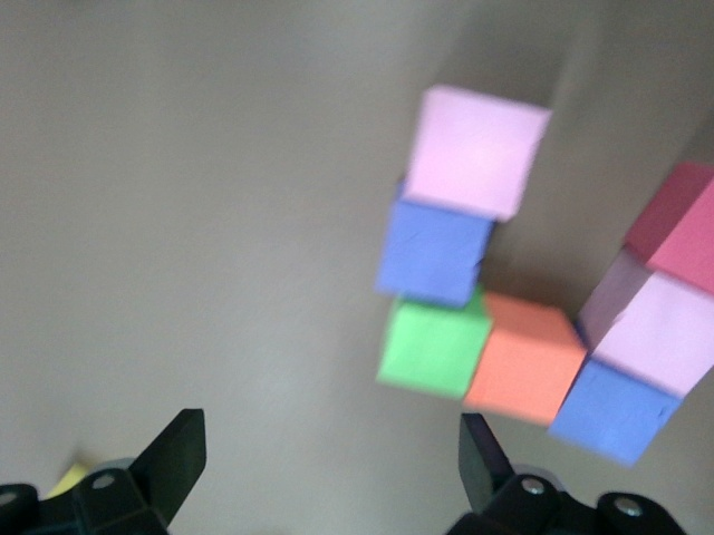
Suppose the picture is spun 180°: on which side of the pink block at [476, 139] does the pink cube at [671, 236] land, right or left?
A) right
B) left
B)

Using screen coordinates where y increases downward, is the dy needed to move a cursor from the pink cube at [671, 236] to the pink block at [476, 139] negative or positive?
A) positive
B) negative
B)

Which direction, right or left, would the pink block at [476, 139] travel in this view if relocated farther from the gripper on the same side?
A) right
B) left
A)

